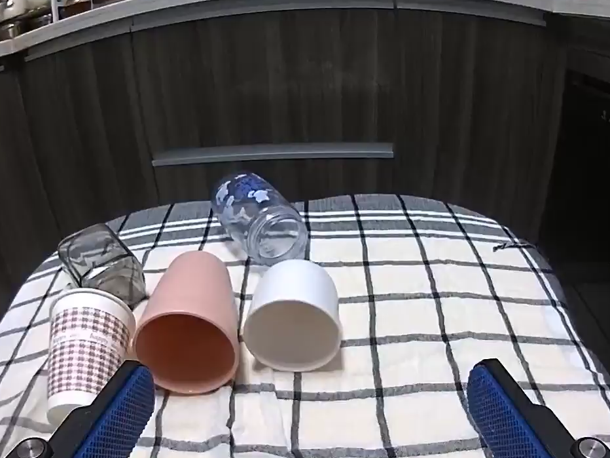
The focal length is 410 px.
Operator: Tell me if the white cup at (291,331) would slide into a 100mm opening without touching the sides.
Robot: Yes
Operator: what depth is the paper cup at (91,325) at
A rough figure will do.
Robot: It's roughly 25cm from the lens.
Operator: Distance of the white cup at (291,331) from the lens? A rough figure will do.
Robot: Close to 27cm.
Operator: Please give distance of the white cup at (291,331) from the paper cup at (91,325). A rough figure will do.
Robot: My estimate is 14cm.
